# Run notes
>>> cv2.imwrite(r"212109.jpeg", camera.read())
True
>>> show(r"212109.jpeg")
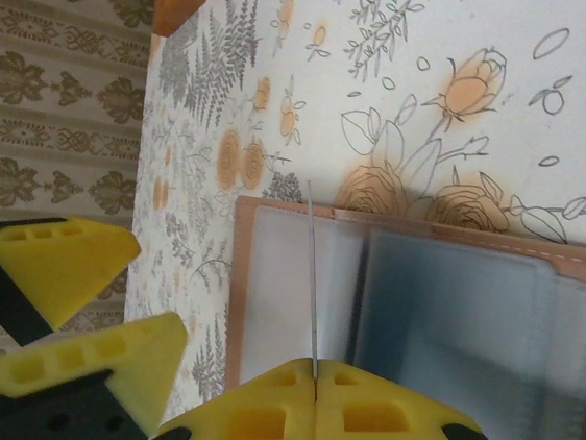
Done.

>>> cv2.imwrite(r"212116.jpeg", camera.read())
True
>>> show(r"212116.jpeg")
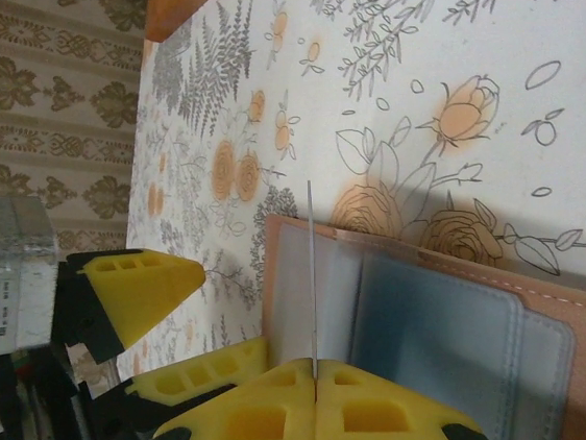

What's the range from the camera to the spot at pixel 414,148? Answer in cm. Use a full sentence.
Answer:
The spot at pixel 414,148 appears at a camera distance of 12.6 centimetres.
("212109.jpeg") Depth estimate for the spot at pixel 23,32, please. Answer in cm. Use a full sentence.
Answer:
The scene depth at the spot at pixel 23,32 is 55.7 centimetres.
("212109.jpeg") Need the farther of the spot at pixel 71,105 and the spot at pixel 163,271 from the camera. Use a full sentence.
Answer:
Seen from the camera, of the spot at pixel 71,105 and the spot at pixel 163,271 the further one is the spot at pixel 71,105.
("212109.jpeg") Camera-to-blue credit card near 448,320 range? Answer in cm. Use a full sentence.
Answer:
From where the picture was taken, the blue credit card near 448,320 is about 10.5 centimetres away.
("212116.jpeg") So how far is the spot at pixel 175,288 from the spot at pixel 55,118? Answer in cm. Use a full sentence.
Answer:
From the spot at pixel 175,288 to the spot at pixel 55,118 it is 48.0 centimetres.
